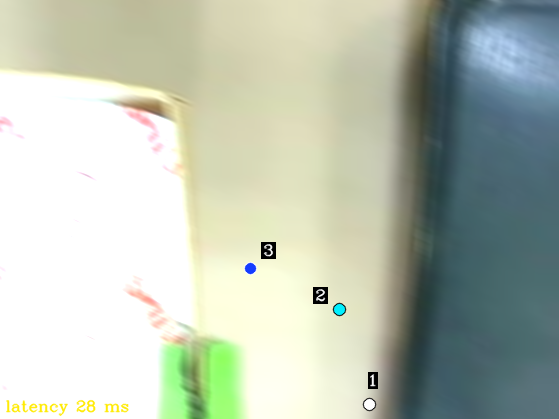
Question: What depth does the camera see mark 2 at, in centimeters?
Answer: 33.6 cm

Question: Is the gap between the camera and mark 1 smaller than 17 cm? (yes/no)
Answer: no

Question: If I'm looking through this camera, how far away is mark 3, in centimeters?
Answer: 32.9 cm

